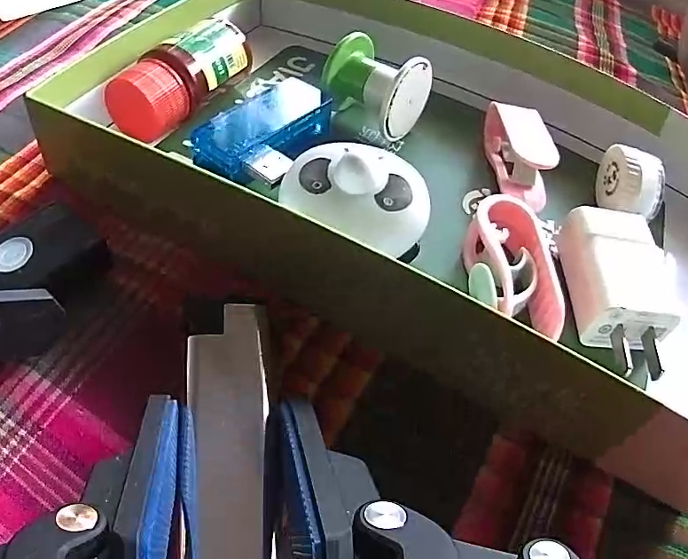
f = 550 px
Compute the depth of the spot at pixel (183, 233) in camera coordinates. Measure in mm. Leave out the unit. 156
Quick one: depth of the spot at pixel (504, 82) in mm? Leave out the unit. 224
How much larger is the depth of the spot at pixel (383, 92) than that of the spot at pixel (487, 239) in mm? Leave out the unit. 34
